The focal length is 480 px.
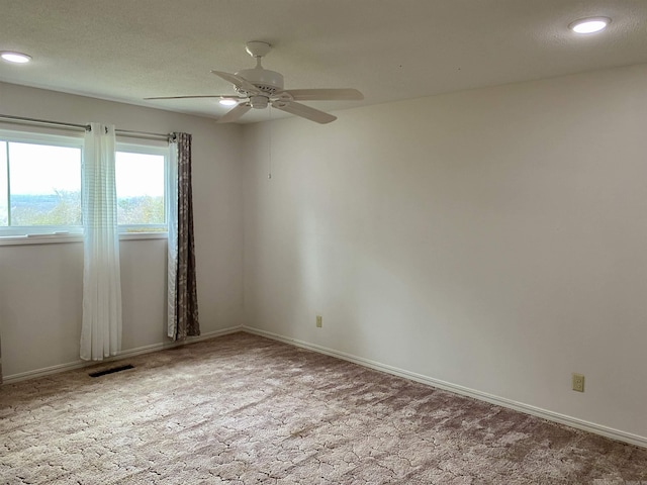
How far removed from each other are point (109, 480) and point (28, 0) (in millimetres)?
2390

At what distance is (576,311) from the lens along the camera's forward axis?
10.5ft

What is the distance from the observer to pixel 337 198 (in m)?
4.64

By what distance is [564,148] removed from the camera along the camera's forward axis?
3.24 metres

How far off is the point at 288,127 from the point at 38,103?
225 centimetres

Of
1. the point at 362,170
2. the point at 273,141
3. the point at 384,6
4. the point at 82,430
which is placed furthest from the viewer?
the point at 273,141

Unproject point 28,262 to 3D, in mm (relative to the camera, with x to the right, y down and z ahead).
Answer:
(-2423, 162, 3939)

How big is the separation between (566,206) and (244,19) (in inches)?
93.5

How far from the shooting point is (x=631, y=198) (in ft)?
9.82

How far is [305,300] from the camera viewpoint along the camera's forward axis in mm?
4996

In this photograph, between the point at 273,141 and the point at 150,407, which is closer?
the point at 150,407

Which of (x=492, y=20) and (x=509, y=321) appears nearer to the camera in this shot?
(x=492, y=20)

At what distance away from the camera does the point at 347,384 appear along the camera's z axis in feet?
13.0

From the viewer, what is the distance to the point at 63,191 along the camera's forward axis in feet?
13.7

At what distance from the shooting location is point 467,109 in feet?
12.1

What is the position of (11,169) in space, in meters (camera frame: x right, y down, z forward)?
(-2.53, -0.60, 3.89)

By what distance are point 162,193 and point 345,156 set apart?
1933 millimetres

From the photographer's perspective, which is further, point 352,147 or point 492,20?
point 352,147

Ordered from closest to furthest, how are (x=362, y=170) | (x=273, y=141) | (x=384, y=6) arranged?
(x=384, y=6), (x=362, y=170), (x=273, y=141)

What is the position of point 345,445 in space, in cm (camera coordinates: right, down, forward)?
(13, 124, 292)

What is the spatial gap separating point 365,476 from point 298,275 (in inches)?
106

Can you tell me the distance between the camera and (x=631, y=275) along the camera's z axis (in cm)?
300

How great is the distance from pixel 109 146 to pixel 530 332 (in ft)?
12.5
